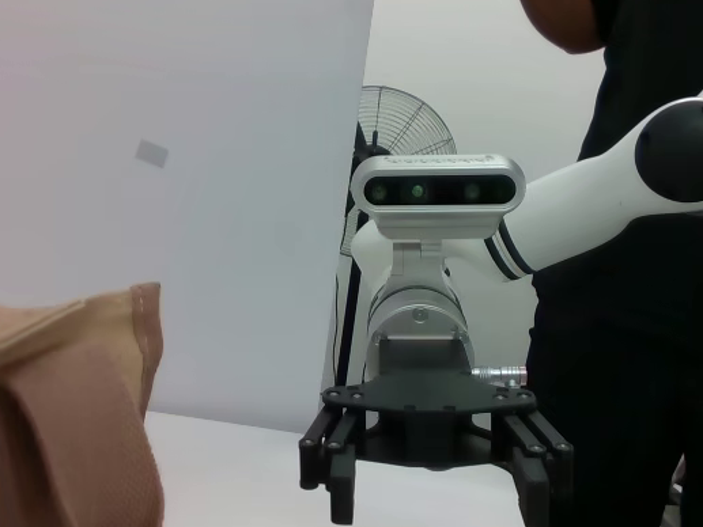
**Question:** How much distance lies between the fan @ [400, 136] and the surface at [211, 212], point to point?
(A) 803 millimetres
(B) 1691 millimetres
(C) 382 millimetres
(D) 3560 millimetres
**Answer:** (B) 1691 millimetres

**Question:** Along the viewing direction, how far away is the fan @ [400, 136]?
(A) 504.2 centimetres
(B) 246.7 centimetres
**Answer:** (B) 246.7 centimetres

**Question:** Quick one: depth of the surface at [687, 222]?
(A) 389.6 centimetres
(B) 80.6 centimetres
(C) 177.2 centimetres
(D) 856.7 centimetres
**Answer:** (B) 80.6 centimetres

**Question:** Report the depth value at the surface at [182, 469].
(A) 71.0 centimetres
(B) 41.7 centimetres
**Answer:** (A) 71.0 centimetres

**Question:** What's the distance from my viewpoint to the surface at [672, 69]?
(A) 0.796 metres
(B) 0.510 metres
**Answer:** (A) 0.796 metres

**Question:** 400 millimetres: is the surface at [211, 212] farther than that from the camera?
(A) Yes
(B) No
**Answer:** (A) Yes

